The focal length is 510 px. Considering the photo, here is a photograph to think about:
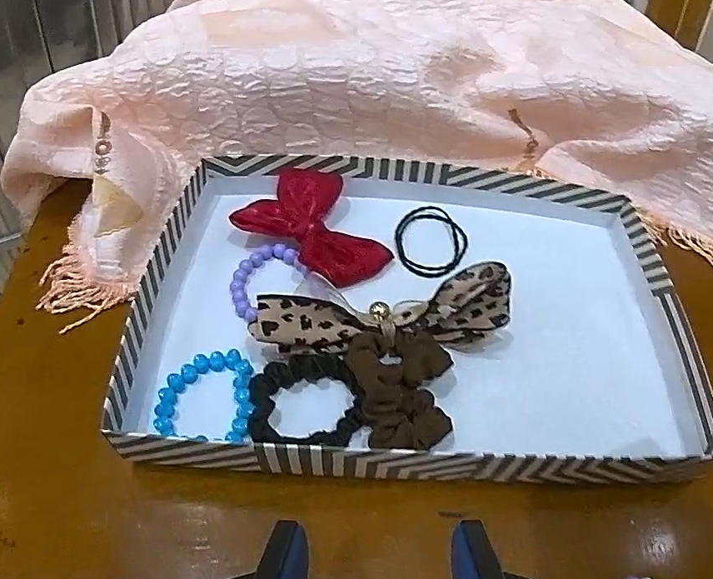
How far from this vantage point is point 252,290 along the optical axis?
1.053 ft

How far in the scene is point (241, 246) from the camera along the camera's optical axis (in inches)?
13.69

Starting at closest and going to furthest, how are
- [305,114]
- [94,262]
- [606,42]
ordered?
[94,262]
[305,114]
[606,42]

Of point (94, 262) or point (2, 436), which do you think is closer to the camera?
point (2, 436)

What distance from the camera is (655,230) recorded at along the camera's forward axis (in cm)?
40.5

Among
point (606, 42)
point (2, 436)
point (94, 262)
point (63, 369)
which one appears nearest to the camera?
point (2, 436)

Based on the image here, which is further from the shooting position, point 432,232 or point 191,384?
point 432,232

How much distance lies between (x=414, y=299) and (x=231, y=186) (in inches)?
6.61

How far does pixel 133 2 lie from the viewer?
541 millimetres

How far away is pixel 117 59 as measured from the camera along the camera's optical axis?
336 millimetres

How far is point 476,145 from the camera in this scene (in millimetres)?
411

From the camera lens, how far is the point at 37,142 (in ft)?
1.046

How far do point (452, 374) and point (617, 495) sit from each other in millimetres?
116

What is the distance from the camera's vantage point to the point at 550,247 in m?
0.363

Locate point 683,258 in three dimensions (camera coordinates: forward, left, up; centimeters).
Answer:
(38.4, -28.2, 4.1)

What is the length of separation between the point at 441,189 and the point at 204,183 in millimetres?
174

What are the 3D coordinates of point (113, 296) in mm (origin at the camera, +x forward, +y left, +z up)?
(322, 164, 2)

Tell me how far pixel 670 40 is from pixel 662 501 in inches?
20.28

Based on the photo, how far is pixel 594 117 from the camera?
0.396 metres

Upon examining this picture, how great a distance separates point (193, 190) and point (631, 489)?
33.8cm

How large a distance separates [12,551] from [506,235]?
381 millimetres

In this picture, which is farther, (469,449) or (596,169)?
(596,169)

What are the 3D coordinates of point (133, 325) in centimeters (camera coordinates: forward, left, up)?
(26.2, 12.2, -1.5)
